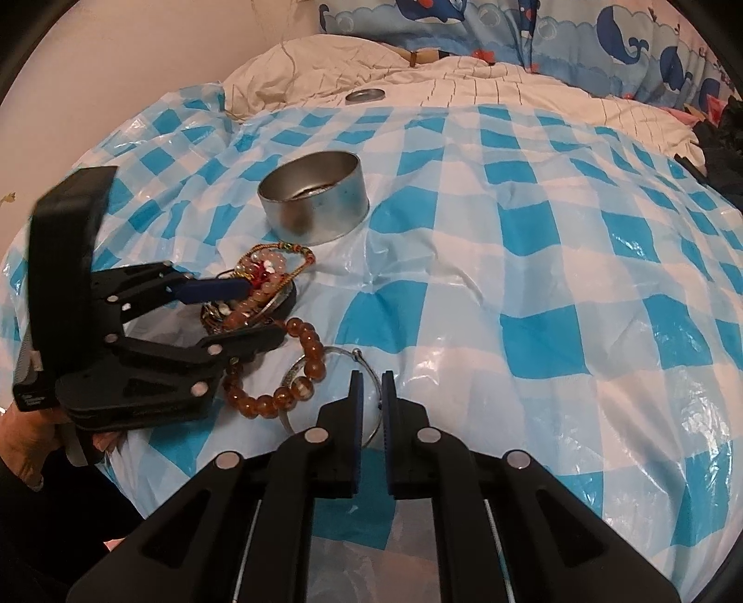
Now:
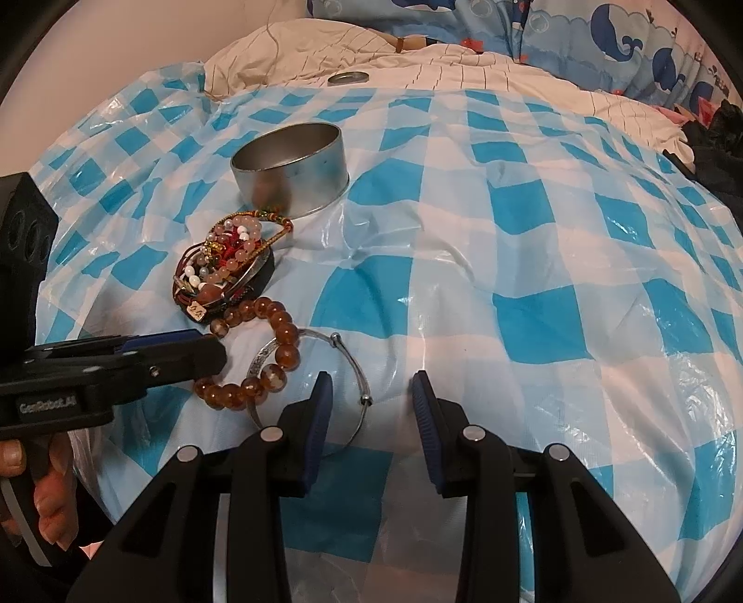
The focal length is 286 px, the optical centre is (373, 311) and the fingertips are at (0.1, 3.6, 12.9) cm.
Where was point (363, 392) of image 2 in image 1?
[379, 398]
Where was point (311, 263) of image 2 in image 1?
[336, 287]
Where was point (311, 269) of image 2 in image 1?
[336, 292]
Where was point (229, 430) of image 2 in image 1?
[262, 435]
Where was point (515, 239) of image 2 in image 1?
[523, 261]
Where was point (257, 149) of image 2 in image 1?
[281, 178]
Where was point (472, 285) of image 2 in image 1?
[480, 307]
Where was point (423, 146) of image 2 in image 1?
[437, 171]
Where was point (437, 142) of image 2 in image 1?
[451, 167]
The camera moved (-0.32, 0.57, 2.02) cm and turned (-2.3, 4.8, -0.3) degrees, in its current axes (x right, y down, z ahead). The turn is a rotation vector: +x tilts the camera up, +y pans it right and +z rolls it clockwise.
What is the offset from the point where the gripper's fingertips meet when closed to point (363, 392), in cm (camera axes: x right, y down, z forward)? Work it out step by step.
In image 1: (379, 398)
Lens distortion: small
With the camera's turn undone = (379, 398) rotated by (2.3, -4.8, 0.3) degrees = (355, 386)
Shift in x = 355 − 363 = -8 px, too small to triangulate
Depth ≈ 12.2 cm
Right of the camera ≈ -0.5 cm
Down from the camera ≈ 3.6 cm
From the fingertips = (right, down, depth) − fingertips = (-0.5, 3.6, 12.2) − (0.1, 3.6, 12.9) = (-0.6, 0.0, -0.7) cm
Would closing now pinch that exact spot? yes
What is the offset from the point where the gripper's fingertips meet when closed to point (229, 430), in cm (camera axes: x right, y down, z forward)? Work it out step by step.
In image 1: (262, 435)
Lens distortion: too large to triangulate
Depth ≈ 11.2 cm
Right of the camera ≈ -6.7 cm
Down from the camera ≈ 5.5 cm
From the fingertips = (right, down, depth) − fingertips = (-6.7, 5.5, 11.2) − (0.1, 3.6, 12.9) = (-6.8, 1.9, -1.7) cm
Would closing now pinch that exact spot? no
